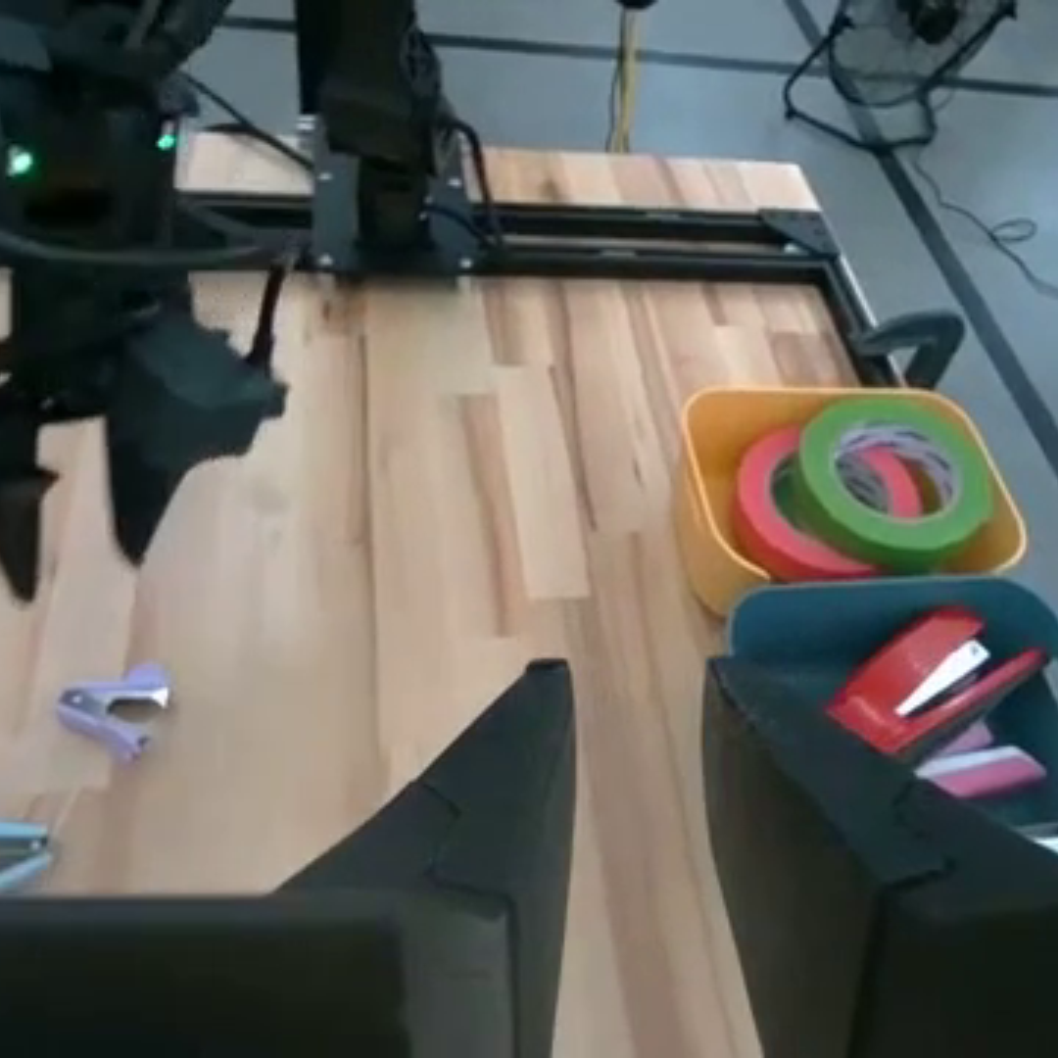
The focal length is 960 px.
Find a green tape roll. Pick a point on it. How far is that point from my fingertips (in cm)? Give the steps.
Where the fingertips would meet: pixel (648, 698), depth ~ 10.9 cm
Green tape roll: pixel (906, 545), depth ~ 55.7 cm
Forward = object depth - fingertip depth = 55.7 - 10.9 = 44.8 cm
Right of the fingertips ~ 19.5 cm
Down from the fingertips ~ -1.3 cm
Straight-line distance = sqrt(forward**2 + right**2 + down**2) = sqrt(44.8**2 + 19.5**2 + (-1.3)**2) = 48.9 cm
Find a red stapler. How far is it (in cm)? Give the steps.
Location: (927, 689)
Edge pixels: (898, 634), (970, 724)
Size in pixels = sqrt((970 - 898)**2 + (724 - 634)**2) = 115 px
Real size ~ 6.0 cm
Distance = focal length * real size / size in pixels = 960 * 6.0 / 115 = 50.1 cm
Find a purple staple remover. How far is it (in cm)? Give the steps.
Location: (83, 706)
Edge pixels: (94, 736), (136, 668)
Size in pixels = sqrt((136 - 94)**2 + (736 - 668)**2) = 80 px
Real size ~ 4.0 cm
Distance = focal length * real size / size in pixels = 960 * 4.0 / 80 = 48.0 cm
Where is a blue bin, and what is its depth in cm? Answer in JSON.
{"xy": [809, 630], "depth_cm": 55.8}
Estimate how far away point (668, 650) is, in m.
0.589
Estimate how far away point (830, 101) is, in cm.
280.1
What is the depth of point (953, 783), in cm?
52.4
